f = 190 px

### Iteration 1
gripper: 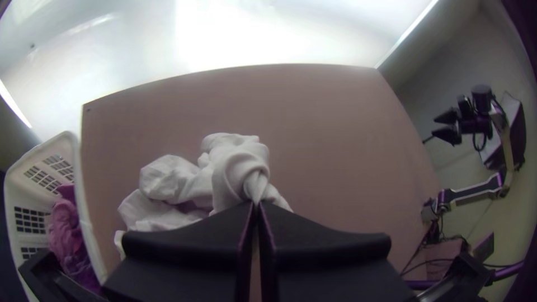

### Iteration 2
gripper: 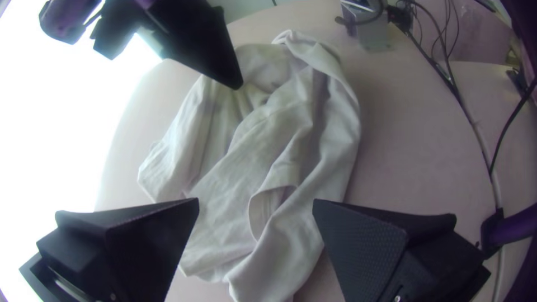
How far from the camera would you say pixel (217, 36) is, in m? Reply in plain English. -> Its depth is about 0.118 m.
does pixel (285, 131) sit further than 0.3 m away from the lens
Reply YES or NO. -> NO
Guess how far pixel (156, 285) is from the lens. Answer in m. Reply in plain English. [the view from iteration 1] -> It's about 0.031 m away.
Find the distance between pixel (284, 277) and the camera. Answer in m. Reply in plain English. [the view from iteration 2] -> 0.135 m.
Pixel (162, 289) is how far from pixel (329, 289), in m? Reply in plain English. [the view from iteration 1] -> Around 0.036 m.
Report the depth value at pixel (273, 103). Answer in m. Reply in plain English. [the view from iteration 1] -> Pixel (273, 103) sits about 0.479 m away.
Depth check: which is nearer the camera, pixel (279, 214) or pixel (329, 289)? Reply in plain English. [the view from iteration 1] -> Pixel (329, 289), by the look of it.
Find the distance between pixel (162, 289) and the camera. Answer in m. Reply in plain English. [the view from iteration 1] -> The camera is 0.030 m from pixel (162, 289).
